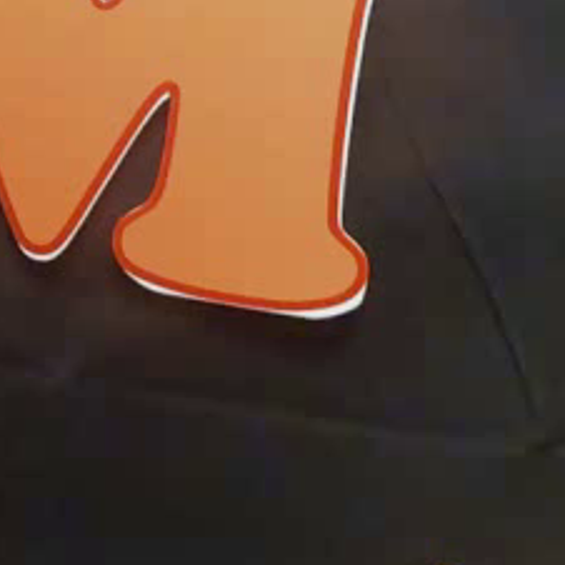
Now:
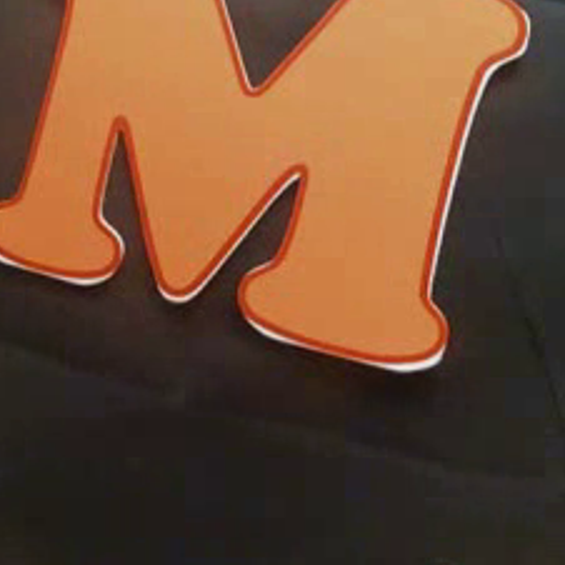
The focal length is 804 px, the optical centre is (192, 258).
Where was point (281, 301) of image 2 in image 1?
[164, 247]
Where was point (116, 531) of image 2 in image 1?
[22, 530]
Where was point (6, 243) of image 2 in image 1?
out of view
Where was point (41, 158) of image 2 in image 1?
out of view
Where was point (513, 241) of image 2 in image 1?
[435, 153]
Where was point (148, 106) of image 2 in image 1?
out of view
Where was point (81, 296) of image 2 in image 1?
out of view
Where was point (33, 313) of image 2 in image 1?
out of view
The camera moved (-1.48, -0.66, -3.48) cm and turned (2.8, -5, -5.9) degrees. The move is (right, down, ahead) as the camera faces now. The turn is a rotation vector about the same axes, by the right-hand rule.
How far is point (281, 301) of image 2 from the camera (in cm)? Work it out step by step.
Same point in image 1: (164, 247)
Lens distortion: small
Without the rotation = (164, 247) rotated by (-2.8, 5, 5.9) degrees = (233, 287)
Parallax in x = 233 − 281 = -48 px
Pixels from centre = 233 − 192 = 41 px
Depth = (focal length × move right − pixels from centre × move ahead) / parallax = (804 × (-1.48) − 41 × (-3.48)) / (-48) = (-1189.92 − (-142.68)) / (-48) = -1047.24 / (-48) = 21.8 cm
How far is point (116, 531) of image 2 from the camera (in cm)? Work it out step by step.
Same point in image 1: (22, 530)
Lens distortion: too large to triangulate
Depth ≈ 25.4 cm
